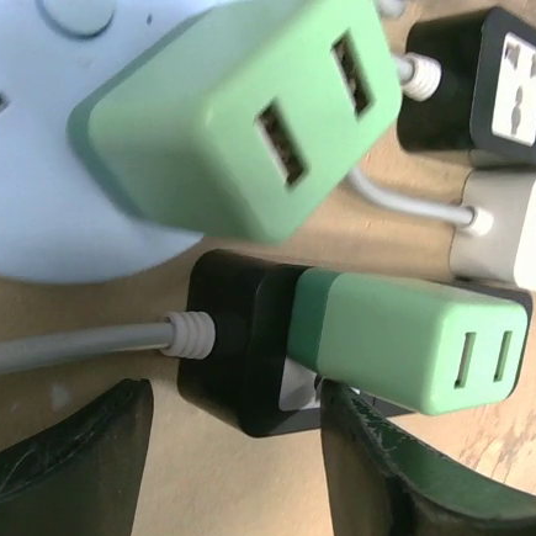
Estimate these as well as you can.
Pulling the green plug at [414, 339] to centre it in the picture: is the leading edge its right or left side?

left

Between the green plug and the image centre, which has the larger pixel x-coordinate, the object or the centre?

the object

